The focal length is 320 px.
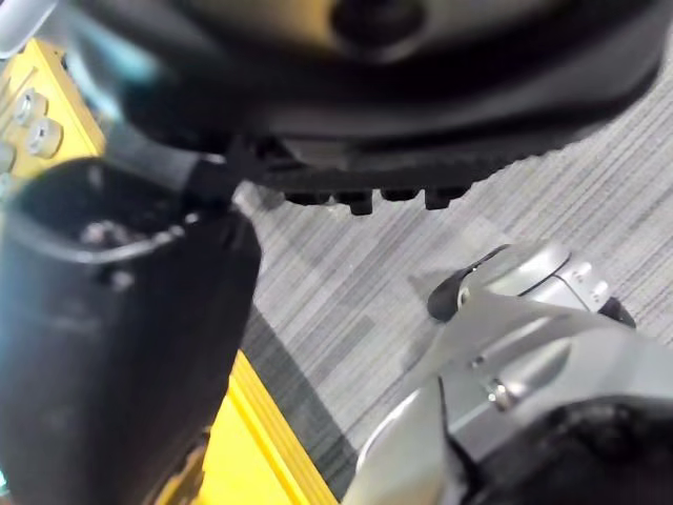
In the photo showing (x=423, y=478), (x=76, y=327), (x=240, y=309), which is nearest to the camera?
(x=76, y=327)

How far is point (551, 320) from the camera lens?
0.463 feet

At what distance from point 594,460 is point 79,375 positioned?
0.331ft

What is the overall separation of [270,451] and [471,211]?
1.700ft

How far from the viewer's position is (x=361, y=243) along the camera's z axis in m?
0.658

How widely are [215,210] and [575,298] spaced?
291 millimetres

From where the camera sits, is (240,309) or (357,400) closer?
(240,309)

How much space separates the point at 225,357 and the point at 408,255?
1.907 feet

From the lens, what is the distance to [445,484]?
0.086 metres

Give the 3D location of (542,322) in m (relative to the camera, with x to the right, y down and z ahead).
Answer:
(0.087, 0.028, 0.141)

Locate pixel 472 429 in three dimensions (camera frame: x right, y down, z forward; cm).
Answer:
(4.4, 5.8, 10.9)

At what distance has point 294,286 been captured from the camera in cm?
70.6

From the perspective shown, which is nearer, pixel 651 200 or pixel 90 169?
pixel 90 169

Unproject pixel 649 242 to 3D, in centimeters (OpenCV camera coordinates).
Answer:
(48.0, -2.5, 49.7)

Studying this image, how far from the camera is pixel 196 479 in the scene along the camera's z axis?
0.242 feet

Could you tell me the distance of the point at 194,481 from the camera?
74 millimetres

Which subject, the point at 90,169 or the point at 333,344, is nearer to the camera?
the point at 90,169

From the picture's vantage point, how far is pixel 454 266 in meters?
0.591

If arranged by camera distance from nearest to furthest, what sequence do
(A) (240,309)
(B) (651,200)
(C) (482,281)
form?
(A) (240,309) → (C) (482,281) → (B) (651,200)

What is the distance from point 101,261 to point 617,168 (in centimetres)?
69.2

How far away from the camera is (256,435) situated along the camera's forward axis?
0.471 metres

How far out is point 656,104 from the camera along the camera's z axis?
0.506 metres

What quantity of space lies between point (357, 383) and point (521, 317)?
0.531 metres
